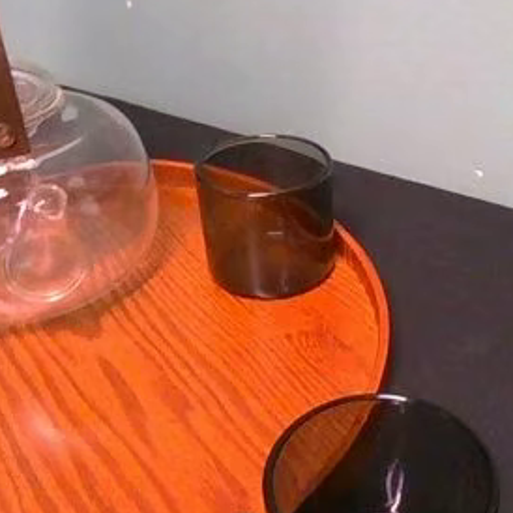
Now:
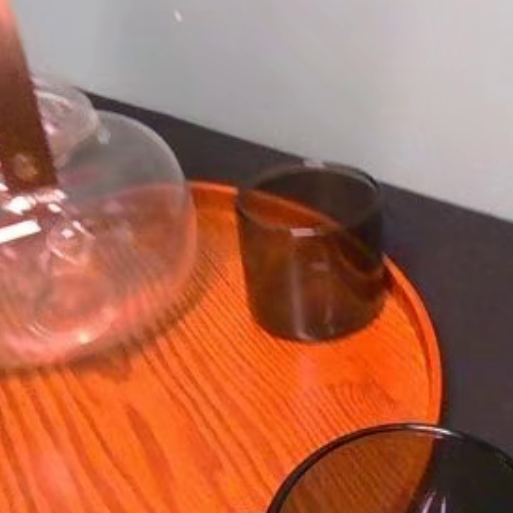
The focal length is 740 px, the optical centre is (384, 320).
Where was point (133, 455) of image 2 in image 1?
[108, 400]
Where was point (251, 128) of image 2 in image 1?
[203, 111]
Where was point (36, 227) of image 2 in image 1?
[8, 195]
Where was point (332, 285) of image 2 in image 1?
[287, 249]
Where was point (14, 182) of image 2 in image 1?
out of view
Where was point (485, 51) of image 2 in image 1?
[422, 33]
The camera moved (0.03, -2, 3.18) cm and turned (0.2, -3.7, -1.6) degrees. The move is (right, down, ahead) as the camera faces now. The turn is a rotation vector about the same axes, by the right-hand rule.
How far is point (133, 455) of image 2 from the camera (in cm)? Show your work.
Match in image 1: (108, 400)
Lens distortion: small
Without the rotation = (108, 400) rotated by (-0.2, 3.7, 1.6) degrees = (159, 394)
Shift in y = 394 - 455 = -61 px
Pixels from centre = 394 - 320 = 74 px
Depth = (focal length * move down - pixels from centre * move ahead) / shift = (740 * (-2) - 74 * 3.18) / (-61) = (-1480 - 235.32) / (-61) = -1715.32 / (-61) = 28.1 cm
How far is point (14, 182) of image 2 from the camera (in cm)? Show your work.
Match in image 1: out of view, so can't triangulate
Depth: about 27.1 cm
